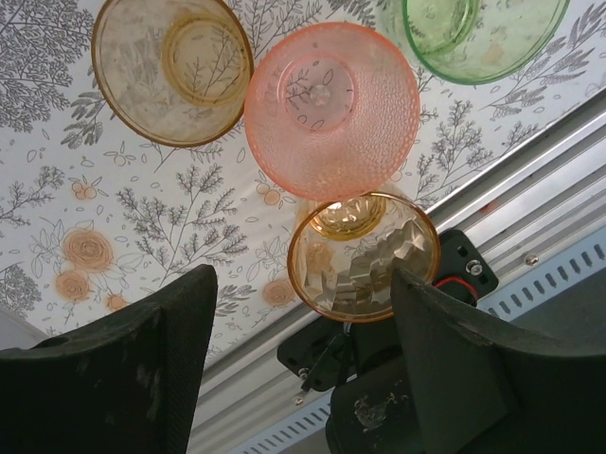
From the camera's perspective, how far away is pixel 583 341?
0.35 m

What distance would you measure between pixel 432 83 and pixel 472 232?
125 millimetres

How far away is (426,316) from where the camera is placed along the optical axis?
0.10 m

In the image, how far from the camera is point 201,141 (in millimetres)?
185

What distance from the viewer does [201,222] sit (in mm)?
291

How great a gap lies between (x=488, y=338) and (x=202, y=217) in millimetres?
243

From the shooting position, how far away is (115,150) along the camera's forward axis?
26.4cm

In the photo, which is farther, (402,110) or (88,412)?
(402,110)

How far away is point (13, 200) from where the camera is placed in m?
0.28

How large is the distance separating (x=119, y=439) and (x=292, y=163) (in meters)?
0.12

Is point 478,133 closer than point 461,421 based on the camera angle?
No

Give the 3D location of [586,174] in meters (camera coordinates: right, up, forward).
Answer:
(0.219, 0.041, 0.280)

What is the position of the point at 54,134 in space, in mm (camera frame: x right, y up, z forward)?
(-172, 65, 258)

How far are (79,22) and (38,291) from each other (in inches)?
8.76

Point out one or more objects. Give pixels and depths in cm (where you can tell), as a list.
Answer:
- amber glass [170, 69]
- green glass [483, 32]
- pink glass [330, 109]
- rail [529, 213]: 29.4 cm
- orange glass [365, 256]

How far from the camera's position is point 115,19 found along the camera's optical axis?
0.17m

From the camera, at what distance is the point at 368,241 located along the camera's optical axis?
0.983 ft
